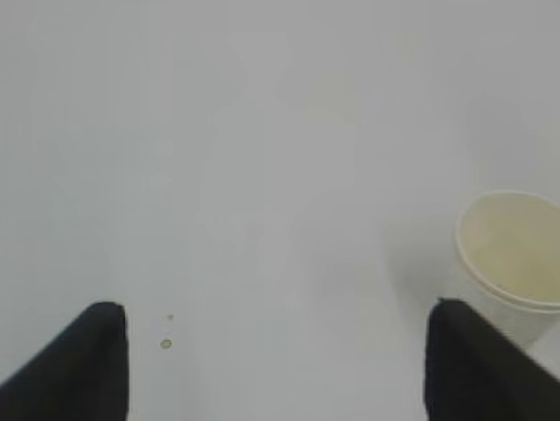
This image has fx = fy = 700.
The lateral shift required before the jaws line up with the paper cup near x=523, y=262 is 14.5 cm right.
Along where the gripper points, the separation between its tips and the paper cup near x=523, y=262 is 25.6 cm.
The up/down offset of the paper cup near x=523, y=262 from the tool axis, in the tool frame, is 12.1 cm down.
